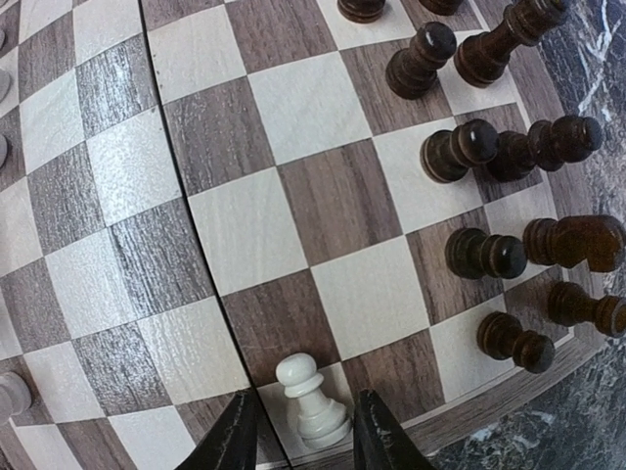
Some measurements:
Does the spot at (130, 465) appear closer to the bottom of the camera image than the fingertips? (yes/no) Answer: Yes
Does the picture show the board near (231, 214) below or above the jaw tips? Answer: Above
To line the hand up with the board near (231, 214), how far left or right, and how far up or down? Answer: Left: 2.1 cm, then up: 5.2 cm
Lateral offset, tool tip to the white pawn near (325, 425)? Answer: Right: 0.6 cm
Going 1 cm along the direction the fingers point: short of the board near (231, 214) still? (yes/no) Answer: Yes
